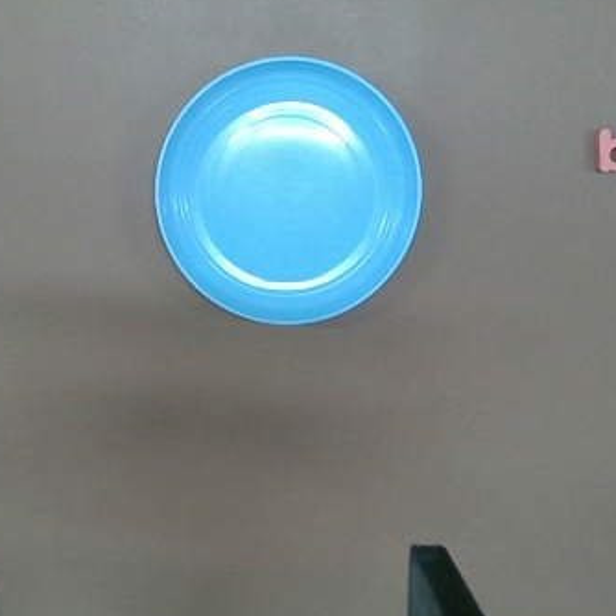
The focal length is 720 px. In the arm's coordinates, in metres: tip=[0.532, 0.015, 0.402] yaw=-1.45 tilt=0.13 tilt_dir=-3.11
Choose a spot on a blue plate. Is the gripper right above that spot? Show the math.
Blue plate: pixel (286, 190)
Spot straight below the gripper: (237, 259)
Error right in the picture ≈ 0.039 m
Error up in the picture ≈ 0.052 m
Picture right, in the arm's axes = (cos(yaw), sin(yaw)) = (cos(-1.45), sin(-1.45)) = (0.121, -0.993)
Picture up, in the arm's axes = (-sin(yaw), cos(yaw)) = (0.993, 0.121)
Move = error right · picture right + error up · picture up = 0.039 · (0.121, -0.993) + 0.052 · (0.993, 0.121) = (0.056, -0.032) m
New position = tip + move = (0.532, 0.015) + (0.056, -0.032) = (0.588, -0.017) m
Distance to move = √(0.056² + (-0.032)²) = 0.064 m
Lined up (within 0.02 m)? 0.064 ≥ 0.02, so no
